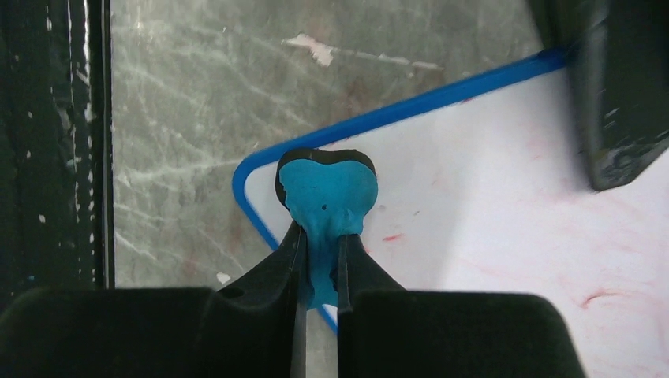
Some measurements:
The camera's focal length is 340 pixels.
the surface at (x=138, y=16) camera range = 20.3 centimeters.
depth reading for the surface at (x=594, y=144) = 10.6 centimeters.
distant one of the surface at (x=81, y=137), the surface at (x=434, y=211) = The surface at (x=81, y=137).
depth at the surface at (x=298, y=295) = 9.1 centimeters.
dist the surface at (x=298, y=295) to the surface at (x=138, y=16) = 20.4 centimeters.
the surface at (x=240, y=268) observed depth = 25.6 centimeters.
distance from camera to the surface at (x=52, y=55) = 19.7 centimeters.
